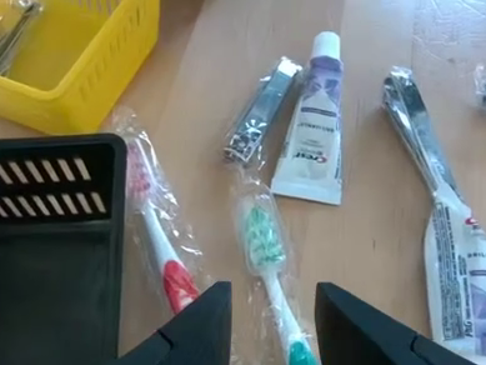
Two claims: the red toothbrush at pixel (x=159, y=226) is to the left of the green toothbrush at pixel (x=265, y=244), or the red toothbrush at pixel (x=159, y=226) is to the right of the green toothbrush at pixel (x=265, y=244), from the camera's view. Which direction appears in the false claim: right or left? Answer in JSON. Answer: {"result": "right"}
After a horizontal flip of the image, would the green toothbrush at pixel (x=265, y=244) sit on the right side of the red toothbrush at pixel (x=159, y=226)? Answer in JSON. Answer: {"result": "no"}
